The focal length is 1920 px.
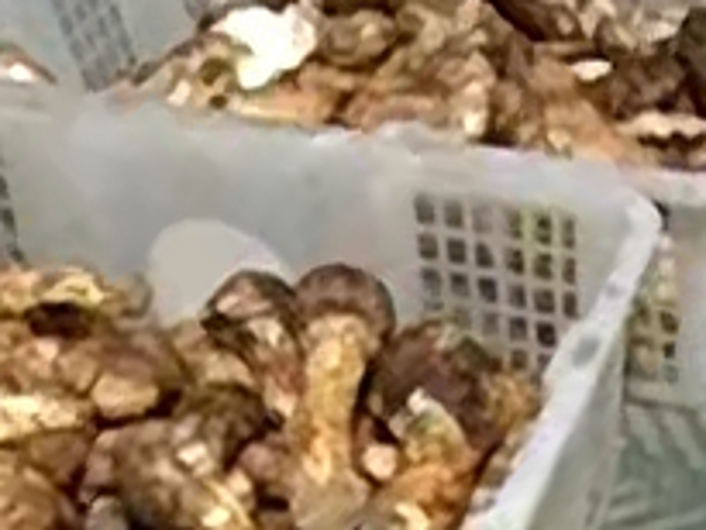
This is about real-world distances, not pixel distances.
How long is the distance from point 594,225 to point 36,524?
270mm

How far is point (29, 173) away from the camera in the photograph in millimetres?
984

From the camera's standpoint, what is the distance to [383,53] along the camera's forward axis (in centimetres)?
106.6

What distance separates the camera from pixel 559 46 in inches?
43.56

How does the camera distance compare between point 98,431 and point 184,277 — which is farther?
point 184,277

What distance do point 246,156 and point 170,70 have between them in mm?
89

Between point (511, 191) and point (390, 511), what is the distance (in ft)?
0.541

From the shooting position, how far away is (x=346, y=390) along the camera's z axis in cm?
86.9

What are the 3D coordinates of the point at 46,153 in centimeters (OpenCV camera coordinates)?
(-15.1, -5.6, 97.8)

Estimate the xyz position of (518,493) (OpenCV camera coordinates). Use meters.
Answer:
(0.060, 0.083, 0.694)

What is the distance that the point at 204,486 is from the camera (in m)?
0.796

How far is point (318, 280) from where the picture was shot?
887 millimetres

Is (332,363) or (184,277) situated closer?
(332,363)

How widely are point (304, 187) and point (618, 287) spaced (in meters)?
0.196

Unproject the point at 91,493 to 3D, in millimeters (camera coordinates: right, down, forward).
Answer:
(-112, 99, 852)

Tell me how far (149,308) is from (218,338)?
0.124 feet

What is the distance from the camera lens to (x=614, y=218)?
2.775ft

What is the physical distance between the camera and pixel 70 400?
871mm

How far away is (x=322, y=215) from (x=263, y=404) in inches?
3.86

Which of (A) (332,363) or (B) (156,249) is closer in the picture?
(A) (332,363)

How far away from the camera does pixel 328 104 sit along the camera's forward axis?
97.5 centimetres
